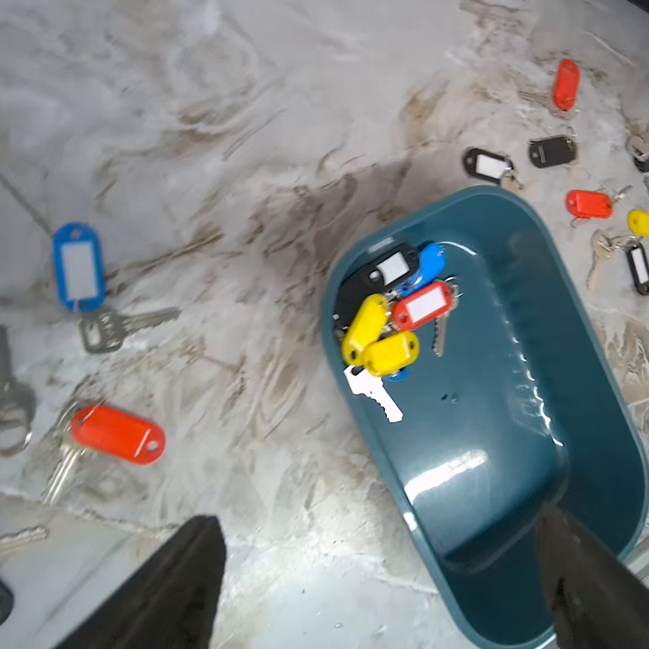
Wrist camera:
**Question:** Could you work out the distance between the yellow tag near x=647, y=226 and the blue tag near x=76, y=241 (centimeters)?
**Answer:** It comes to 45.3 cm.

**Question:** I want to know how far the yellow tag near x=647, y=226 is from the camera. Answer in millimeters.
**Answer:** The depth is 380 mm.

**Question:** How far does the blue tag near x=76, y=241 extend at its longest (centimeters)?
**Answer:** Somewhere around 4.8 cm.

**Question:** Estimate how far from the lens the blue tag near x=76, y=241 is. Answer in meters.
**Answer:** 0.228 m from the camera.

